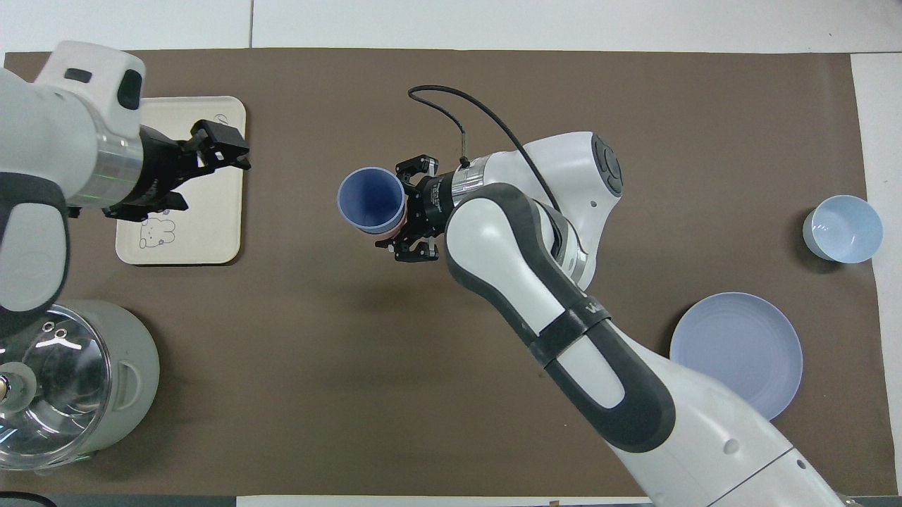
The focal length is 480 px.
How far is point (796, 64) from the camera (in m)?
0.891
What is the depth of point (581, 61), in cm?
89.5
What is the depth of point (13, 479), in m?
0.796
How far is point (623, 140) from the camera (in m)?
0.883
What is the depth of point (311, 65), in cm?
89.3
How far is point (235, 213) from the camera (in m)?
0.852
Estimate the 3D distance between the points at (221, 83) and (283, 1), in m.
0.197
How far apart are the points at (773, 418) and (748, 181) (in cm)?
41.5
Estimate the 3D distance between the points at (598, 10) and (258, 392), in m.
0.935
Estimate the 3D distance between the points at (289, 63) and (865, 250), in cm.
107.3
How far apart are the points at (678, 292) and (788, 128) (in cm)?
37.0
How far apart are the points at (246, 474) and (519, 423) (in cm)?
46.7
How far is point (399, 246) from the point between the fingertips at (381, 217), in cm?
6.7
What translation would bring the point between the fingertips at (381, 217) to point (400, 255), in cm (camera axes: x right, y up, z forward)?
3.3, -5.5, -5.2
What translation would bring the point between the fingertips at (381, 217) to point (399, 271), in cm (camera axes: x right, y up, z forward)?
1.2, -8.4, 14.0
